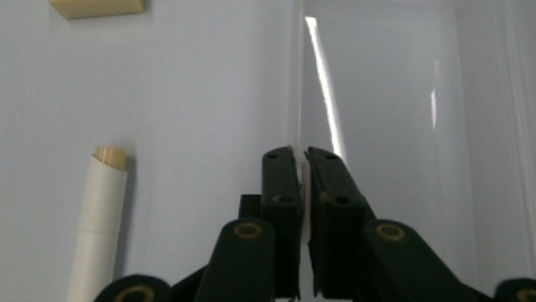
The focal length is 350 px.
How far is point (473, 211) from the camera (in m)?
0.121
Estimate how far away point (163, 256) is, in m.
0.118
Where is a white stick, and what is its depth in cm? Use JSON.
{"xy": [106, 176], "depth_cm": 11.3}
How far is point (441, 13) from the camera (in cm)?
13.1
